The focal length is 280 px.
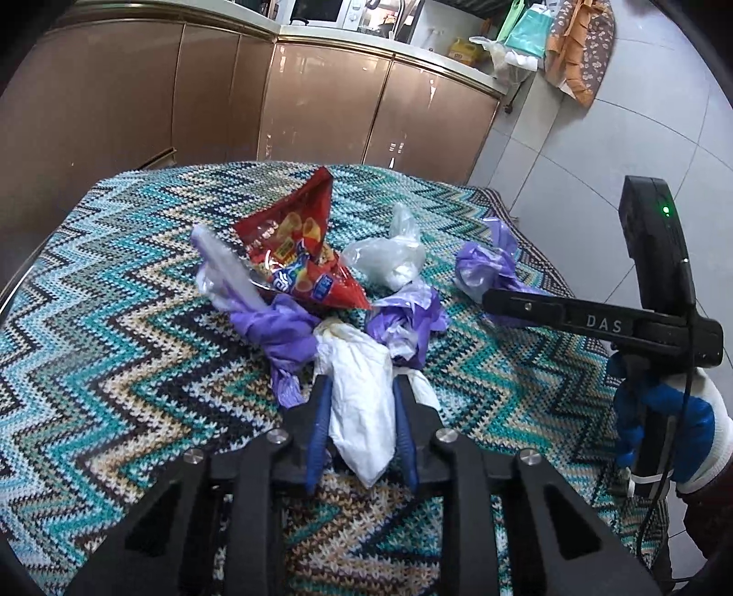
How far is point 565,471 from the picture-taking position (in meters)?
0.127

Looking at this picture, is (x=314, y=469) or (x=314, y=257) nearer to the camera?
(x=314, y=469)

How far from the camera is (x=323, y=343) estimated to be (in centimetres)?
12.6

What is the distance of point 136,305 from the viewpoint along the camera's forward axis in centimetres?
13.5

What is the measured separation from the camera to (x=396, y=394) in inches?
4.26

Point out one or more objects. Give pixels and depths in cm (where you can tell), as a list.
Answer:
- clear plastic bag [390,256]
- zigzag knit cloth [114,348]
- red snack bag [298,247]: 14.1 cm
- crumpled white tissue [360,390]: 11.0 cm

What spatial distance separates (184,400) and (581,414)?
0.270m

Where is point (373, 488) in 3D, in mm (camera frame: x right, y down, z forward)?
(5, 80, 108)

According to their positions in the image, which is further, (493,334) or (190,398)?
(493,334)

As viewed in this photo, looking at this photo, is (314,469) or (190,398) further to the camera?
(190,398)

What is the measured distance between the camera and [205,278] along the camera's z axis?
12.4cm

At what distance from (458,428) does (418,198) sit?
290mm

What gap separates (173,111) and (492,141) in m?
1.067

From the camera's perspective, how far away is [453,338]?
185mm

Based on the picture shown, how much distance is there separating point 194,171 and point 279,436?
1.073ft

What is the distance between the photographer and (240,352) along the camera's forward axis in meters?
0.138

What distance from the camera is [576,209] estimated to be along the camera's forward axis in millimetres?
621

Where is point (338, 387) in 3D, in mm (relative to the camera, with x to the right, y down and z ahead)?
(-10, 32, 111)
